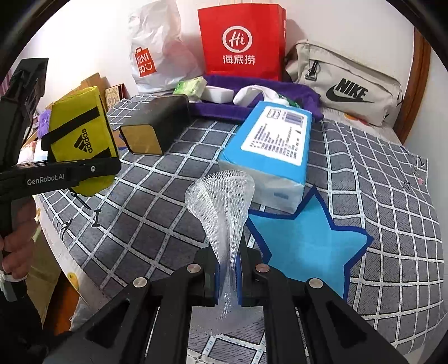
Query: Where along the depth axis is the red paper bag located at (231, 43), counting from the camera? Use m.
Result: 0.348m
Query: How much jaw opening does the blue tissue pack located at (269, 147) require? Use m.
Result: 0.086m
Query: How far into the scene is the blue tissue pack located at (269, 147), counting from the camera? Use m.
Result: 0.173m
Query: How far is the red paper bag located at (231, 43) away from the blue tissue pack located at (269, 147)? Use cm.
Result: 40.2cm
